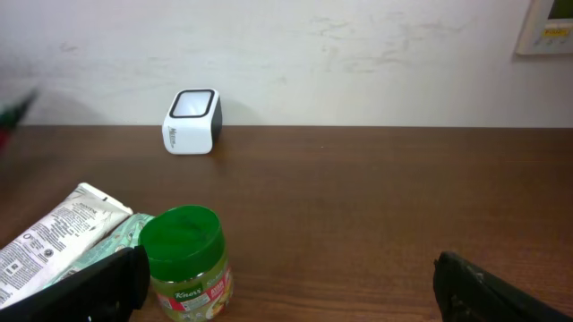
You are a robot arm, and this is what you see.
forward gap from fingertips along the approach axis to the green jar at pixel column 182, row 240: 109 millimeters
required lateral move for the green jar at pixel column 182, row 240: left
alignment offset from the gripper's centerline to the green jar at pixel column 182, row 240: left 81 millimeters, then down 81 millimeters
